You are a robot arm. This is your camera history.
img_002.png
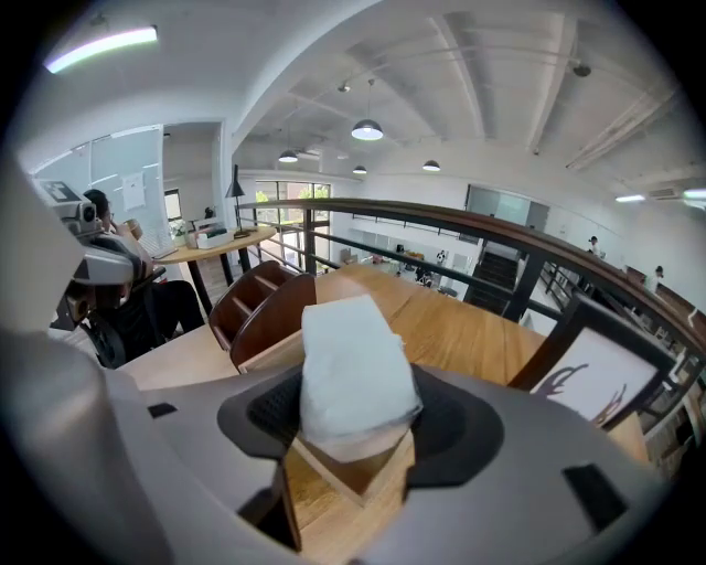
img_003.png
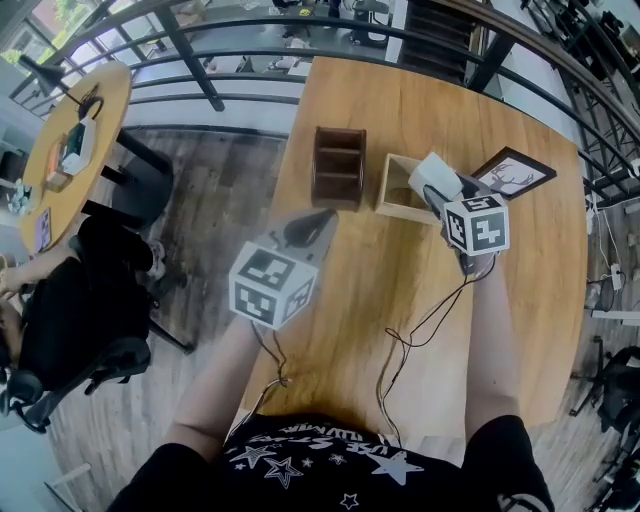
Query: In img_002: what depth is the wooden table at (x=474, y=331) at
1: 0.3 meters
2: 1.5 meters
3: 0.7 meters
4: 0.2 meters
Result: 1
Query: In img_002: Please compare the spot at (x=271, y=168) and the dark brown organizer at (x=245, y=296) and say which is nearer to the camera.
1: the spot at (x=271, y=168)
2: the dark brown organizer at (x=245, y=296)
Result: 2
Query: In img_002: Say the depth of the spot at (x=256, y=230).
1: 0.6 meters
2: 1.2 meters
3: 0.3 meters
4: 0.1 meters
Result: 2
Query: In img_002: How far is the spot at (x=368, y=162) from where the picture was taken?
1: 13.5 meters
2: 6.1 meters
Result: 2
